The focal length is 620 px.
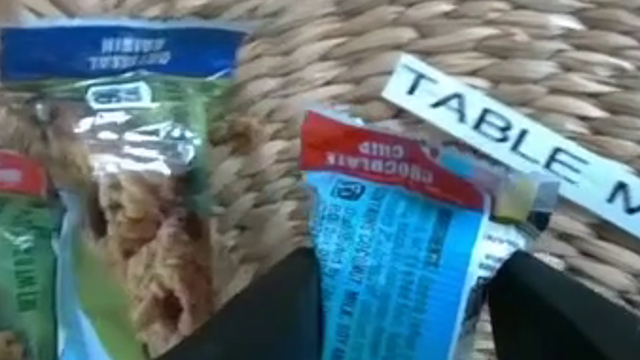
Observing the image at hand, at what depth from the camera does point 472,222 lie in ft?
0.318

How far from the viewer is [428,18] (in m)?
0.114

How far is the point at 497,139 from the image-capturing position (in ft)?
0.365

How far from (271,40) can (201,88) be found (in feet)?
0.063

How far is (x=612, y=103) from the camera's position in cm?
10.7

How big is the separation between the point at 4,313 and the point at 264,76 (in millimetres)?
68

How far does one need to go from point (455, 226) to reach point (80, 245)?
0.067 m

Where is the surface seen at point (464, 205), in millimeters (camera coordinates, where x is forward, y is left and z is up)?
(97, -23, -4)

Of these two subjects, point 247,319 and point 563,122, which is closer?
point 247,319

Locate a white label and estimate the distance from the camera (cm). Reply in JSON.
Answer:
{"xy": [584, 192], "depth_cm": 10.9}

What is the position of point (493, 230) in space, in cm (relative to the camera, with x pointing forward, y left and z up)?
(9.7, -2.8, -0.8)

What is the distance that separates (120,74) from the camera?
0.111 meters

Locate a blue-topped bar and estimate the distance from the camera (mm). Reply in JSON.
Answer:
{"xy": [133, 182], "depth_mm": 109}

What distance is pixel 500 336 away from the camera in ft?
0.316

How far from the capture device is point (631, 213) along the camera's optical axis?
107 mm

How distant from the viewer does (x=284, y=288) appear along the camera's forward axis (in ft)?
0.282

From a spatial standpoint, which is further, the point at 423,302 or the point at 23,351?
the point at 23,351

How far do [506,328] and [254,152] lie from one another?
61 mm

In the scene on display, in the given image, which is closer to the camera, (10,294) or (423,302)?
(423,302)
